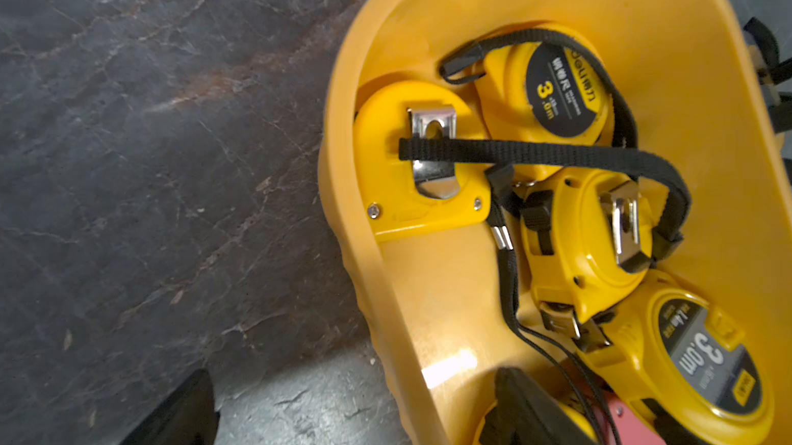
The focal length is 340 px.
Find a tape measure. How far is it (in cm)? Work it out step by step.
Pixel: (671, 357)
Opposite edges: (639, 417), (737, 323)
Size in the image = √((737 - 639)² + (417 - 323)²) = 136 px
Real size ≈ 5.7 cm
Depth = focal length · real size / size in the image = 340 · 5.7 / 136 = 14.2 cm
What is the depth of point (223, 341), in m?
0.123
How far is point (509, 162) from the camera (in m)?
0.114
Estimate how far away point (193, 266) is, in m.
0.121
